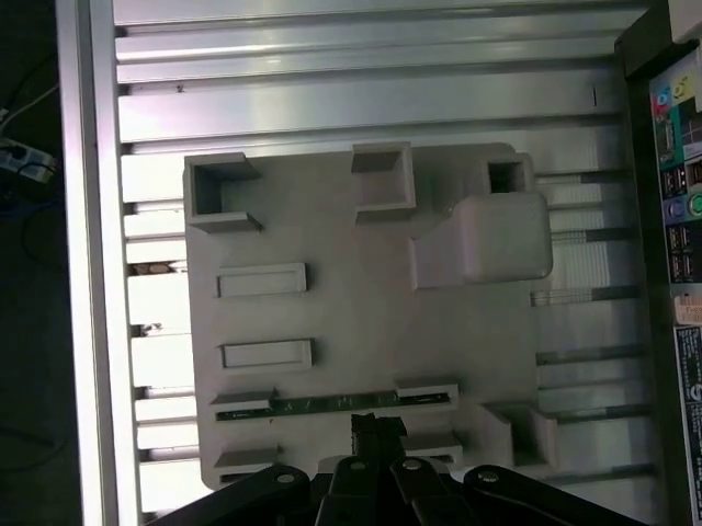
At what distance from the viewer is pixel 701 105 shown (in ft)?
0.789

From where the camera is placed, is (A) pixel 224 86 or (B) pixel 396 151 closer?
(B) pixel 396 151

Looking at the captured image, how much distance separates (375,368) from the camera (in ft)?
0.900

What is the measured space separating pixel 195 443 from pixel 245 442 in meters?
0.034

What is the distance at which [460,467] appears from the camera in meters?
0.252

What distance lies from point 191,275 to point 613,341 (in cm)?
28.0

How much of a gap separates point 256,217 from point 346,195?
0.193ft

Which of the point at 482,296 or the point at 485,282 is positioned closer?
the point at 485,282

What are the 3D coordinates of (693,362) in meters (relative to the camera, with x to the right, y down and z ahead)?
(0.217, 0.059, 0.271)

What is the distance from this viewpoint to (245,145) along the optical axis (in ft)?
0.940

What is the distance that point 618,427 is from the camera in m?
0.285

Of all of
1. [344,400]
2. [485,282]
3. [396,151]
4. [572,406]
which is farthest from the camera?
[572,406]

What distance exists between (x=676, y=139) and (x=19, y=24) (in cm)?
147.2

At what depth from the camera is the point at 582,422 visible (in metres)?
0.285

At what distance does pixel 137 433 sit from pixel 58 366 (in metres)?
1.009

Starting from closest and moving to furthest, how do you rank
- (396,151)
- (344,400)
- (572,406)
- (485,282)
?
(485,282) → (396,151) → (344,400) → (572,406)

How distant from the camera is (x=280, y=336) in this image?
0.273 metres

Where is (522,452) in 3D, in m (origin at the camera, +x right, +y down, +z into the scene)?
(0.102, 0.107, 0.253)

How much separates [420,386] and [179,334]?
0.156 meters

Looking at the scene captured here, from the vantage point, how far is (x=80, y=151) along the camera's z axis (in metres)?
0.281

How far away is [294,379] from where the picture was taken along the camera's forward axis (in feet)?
0.894

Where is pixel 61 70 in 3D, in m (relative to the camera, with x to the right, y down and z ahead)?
(-0.189, -0.131, 0.283)
